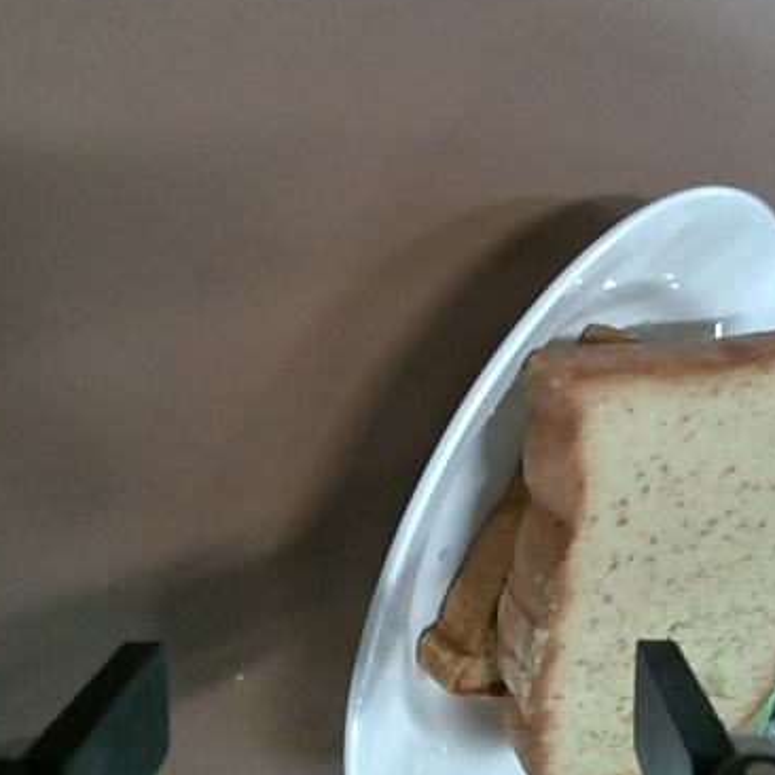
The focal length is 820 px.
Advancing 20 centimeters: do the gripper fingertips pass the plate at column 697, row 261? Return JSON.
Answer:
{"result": true}
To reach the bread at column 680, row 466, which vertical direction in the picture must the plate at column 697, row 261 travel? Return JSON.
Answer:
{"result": "down"}
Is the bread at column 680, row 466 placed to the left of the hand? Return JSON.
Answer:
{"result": false}
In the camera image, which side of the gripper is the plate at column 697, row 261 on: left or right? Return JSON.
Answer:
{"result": "right"}
